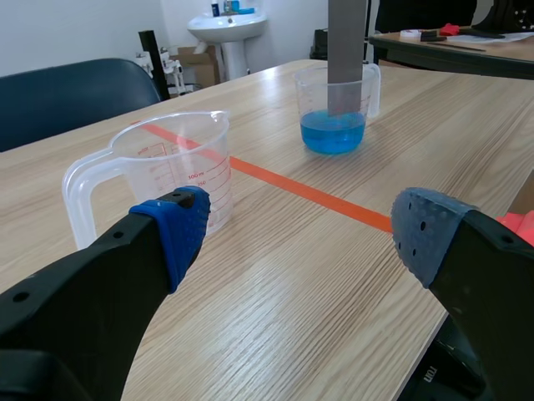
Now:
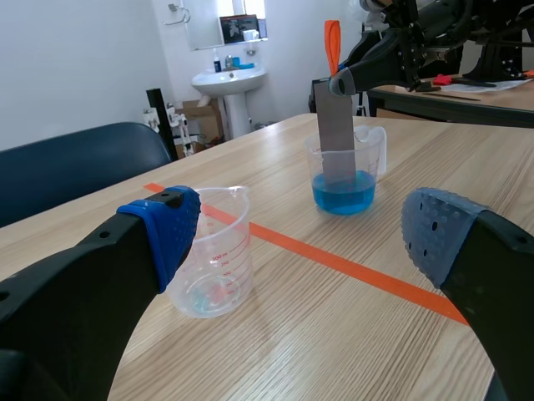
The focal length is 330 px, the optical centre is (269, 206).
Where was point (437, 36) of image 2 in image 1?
out of view
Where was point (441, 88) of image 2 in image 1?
[447, 38]
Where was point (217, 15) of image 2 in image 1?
out of view
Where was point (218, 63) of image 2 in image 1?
[216, 6]
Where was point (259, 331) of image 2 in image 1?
[234, 254]
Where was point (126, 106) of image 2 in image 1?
[118, 49]
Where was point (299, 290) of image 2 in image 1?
[278, 220]
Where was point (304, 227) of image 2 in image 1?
[289, 164]
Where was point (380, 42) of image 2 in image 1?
out of view
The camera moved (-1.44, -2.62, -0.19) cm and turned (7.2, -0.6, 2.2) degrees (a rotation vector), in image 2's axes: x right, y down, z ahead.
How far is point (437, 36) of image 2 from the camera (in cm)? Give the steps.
In image 1: out of view, so can't triangulate
Estimated depth ~ 33.4 cm
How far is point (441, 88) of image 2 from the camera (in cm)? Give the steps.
In image 1: (447, 38)
Lens distortion: small
Corrected for the turn = (447, 38) rotated by (-7.2, 0.6, -2.2) degrees = (436, 80)
Parallax in y = 80 - 88 = -8 px, too small to triangulate
Estimated depth ~ 99.8 cm
